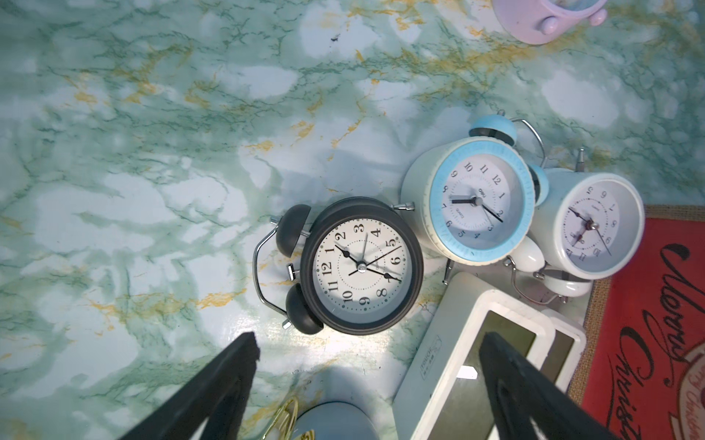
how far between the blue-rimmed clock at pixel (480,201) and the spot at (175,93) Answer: 22.8cm
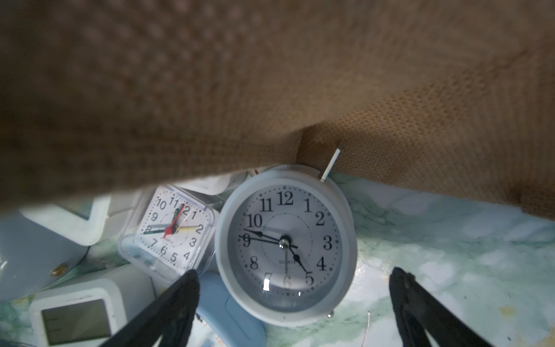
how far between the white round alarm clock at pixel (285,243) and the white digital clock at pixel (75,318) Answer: 17.8cm
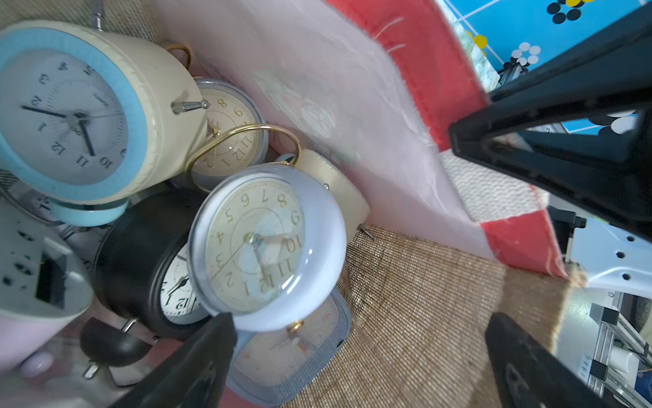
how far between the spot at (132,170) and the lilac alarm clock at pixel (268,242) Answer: 8.5cm
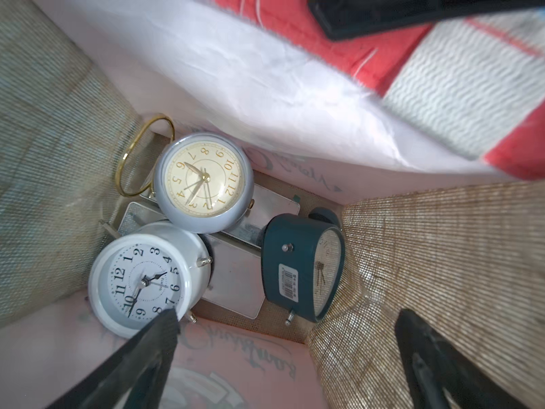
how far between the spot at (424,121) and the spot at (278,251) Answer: 15.9cm
